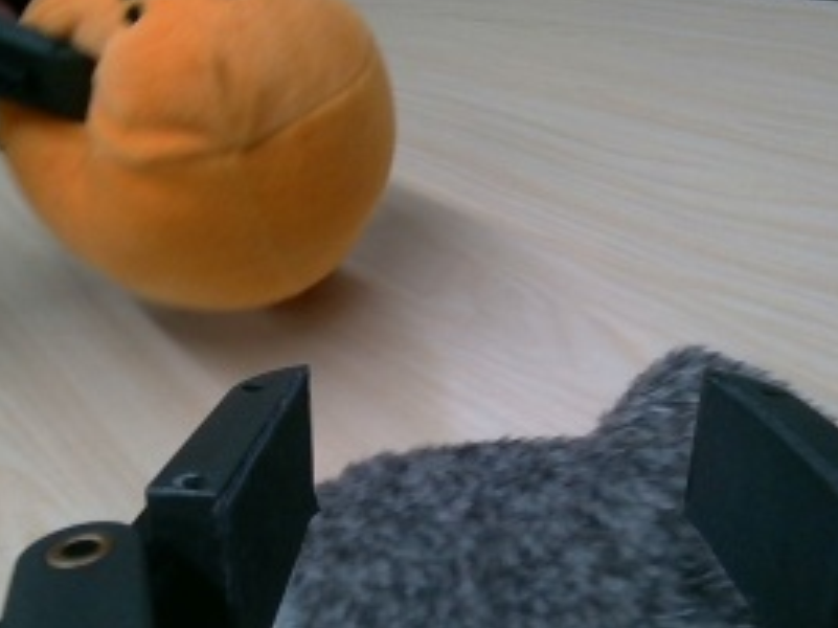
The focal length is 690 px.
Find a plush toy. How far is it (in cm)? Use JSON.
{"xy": [196, 149], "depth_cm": 19.3}
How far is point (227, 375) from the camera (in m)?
0.260
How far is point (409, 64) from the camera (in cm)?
46.7
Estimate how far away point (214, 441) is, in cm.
7.9
